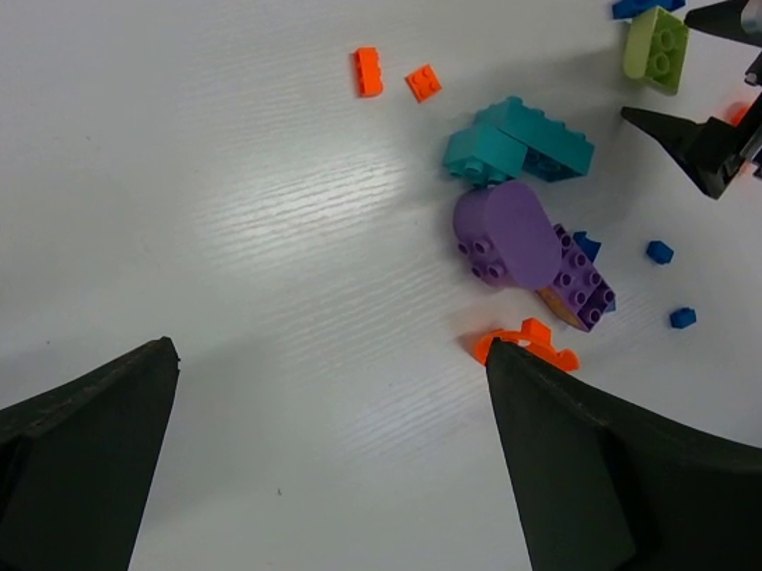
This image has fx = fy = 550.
**Question:** From the camera's view, which way should the purple brick at 506,235 be slid if it is meant to get closer to the lime green lego at 659,34 sideways: right or left?
**Answer:** right

**Question:** To drag the lime green lego at 659,34 away from the purple brick at 506,235, should I pull it rightward in the picture?
**Answer:** yes

